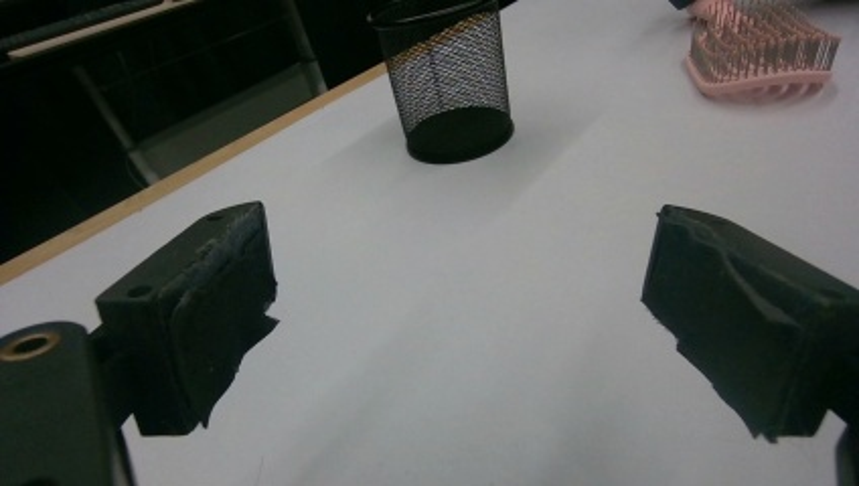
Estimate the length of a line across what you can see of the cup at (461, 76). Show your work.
Real span ≈ 7.7 cm
Edge pixels: (391, 85), (504, 72)
Span in pixels = √((504 − 391)² + (85 − 72)²) = 114 px
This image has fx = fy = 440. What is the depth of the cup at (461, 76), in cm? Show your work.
Distance = focal length × real span ÷ span in pixels = 440 × 7.7 ÷ 114 = 29.7 cm
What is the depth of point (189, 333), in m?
0.07
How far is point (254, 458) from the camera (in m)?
0.17
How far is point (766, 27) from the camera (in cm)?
32.3
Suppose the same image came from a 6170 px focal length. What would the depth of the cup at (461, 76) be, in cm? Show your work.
Distance = focal length × real span ÷ span in pixels = 6170 × 7.7 ÷ 114 = 416.7 cm
